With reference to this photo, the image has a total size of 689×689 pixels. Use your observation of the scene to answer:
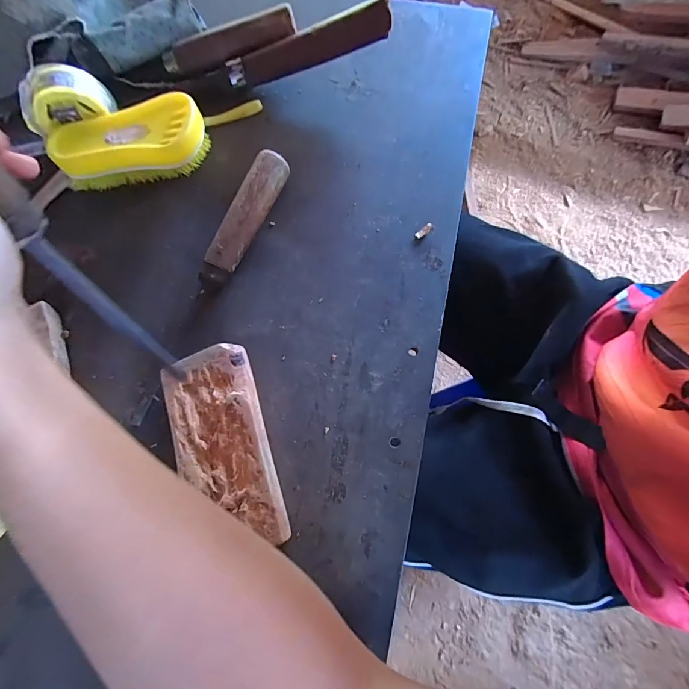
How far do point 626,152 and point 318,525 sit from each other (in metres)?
1.509

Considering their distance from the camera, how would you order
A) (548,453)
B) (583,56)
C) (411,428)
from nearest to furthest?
(411,428)
(548,453)
(583,56)

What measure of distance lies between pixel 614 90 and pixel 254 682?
1.763 m

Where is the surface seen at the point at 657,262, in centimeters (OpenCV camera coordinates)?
(92.8, -24.2, 108.6)

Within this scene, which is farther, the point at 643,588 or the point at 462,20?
the point at 462,20

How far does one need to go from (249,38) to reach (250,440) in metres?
0.358

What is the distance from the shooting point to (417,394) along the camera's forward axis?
27.2cm

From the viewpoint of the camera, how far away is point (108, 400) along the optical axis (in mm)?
278

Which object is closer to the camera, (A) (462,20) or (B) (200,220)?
(B) (200,220)

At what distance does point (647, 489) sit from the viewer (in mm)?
243

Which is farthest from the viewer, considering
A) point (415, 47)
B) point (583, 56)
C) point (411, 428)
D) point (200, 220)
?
point (583, 56)

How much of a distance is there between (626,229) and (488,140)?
527mm

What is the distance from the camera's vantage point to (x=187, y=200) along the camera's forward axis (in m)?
0.329

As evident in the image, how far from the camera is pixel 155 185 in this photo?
332mm

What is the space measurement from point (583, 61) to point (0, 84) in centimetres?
166.7

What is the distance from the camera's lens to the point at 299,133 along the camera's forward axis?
1.123ft

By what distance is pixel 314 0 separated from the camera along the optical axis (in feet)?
1.352

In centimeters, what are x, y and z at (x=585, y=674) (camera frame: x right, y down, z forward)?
(53.7, 73.6, 81.8)

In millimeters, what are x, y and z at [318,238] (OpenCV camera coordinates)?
(-22, -91, 314)

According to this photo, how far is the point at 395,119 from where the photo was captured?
0.345 metres

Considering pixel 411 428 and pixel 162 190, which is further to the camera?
pixel 162 190

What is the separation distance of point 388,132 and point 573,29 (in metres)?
1.546

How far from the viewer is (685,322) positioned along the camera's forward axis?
250 millimetres
